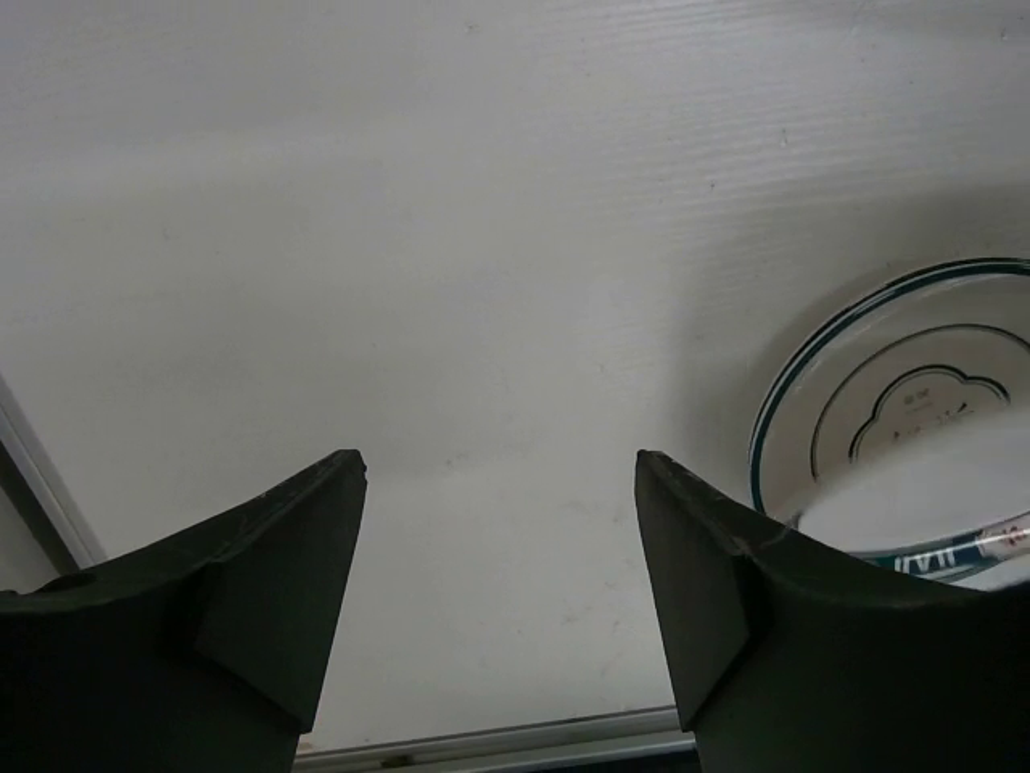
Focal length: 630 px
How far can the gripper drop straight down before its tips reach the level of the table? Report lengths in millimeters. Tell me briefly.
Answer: The drop is 149 millimeters.
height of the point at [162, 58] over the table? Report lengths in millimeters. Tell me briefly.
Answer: It's 0 millimeters up.
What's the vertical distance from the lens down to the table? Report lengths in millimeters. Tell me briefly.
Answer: The camera is at 276 millimeters.
